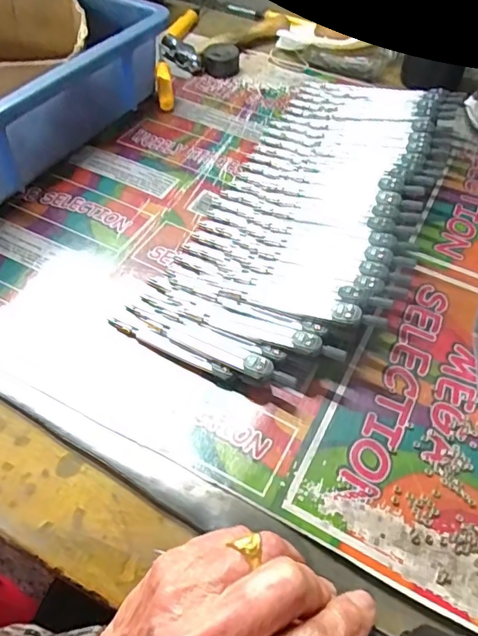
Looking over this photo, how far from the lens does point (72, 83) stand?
1.347 feet

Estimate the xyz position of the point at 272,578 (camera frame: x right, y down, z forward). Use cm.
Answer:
(1.2, 9.6, 19.1)

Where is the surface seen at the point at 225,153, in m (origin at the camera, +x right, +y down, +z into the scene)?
(-0.012, -0.150, 0.471)

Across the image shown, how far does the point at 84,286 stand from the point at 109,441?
0.12 meters

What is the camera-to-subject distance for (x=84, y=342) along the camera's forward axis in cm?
33.8

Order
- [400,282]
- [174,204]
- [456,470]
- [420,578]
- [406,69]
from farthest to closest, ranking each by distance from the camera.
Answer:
[406,69] > [174,204] > [400,282] > [456,470] > [420,578]

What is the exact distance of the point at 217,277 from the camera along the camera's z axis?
1.178 feet

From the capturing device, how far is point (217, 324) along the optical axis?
1.094ft

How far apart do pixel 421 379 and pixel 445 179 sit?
0.22m

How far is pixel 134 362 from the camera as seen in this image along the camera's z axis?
332mm

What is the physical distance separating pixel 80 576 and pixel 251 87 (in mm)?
479

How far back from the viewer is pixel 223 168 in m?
0.46

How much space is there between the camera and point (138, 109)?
1.637 ft

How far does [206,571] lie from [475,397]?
0.21 m

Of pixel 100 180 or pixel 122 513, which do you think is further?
pixel 100 180

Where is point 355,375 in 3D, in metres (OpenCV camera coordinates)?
(0.075, 0.037, 0.332)

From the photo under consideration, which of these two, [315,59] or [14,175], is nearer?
[14,175]

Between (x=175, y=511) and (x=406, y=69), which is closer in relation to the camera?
(x=175, y=511)

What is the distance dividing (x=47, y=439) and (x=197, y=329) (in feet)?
0.36

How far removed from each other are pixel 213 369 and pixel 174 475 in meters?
0.07

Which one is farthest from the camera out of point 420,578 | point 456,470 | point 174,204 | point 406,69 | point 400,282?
point 406,69

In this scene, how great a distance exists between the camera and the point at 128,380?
0.32m

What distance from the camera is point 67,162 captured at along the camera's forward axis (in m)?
0.45
